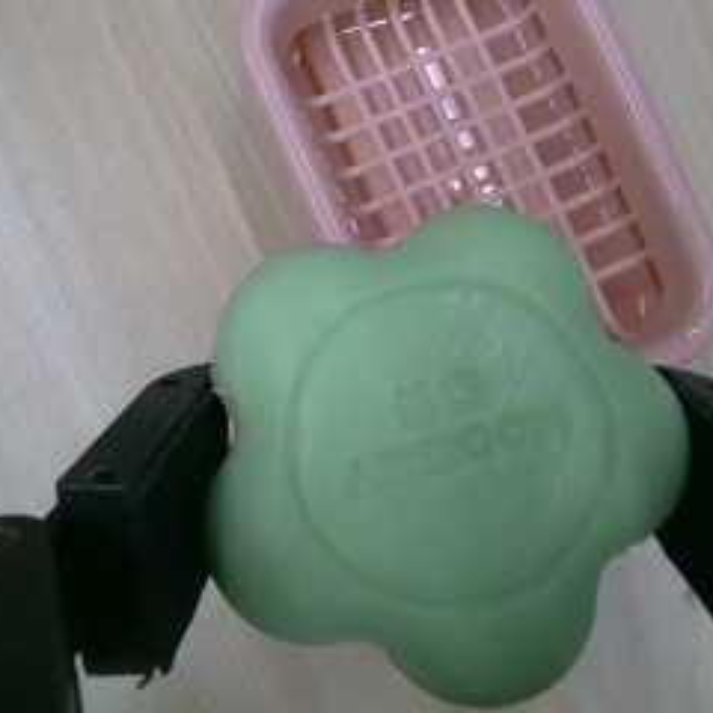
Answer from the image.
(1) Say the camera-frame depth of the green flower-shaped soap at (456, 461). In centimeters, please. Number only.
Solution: 7
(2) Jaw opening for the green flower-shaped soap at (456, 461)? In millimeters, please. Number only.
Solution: 57
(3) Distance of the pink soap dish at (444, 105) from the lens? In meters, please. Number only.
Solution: 0.16
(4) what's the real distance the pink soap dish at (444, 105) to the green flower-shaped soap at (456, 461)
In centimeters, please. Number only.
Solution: 12
